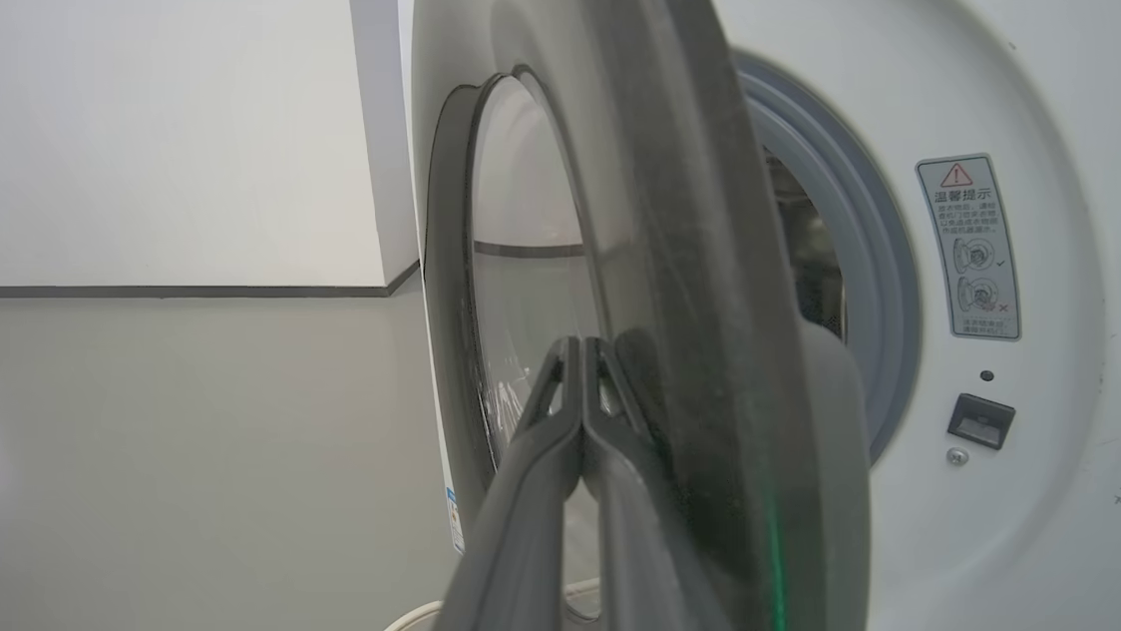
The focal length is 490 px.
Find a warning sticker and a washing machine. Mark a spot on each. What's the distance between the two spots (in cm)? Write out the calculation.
Warning sticker: pixel (958, 183), depth ≈ 18.7 cm
Washing machine: pixel (834, 120), depth ≈ 21.3 cm
Offset across the image ≈ 4.8 cm
Depth offset = 21.3 - 18.7 = 2.6 cm
Straight-line distance = sqrt(offset across the image^2 + depth offset^2) = sqrt(4.8^2 + 2.6^2) = 5.5 cm
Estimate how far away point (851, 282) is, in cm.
22.3
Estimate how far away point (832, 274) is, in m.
0.227
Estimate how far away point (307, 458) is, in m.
0.826
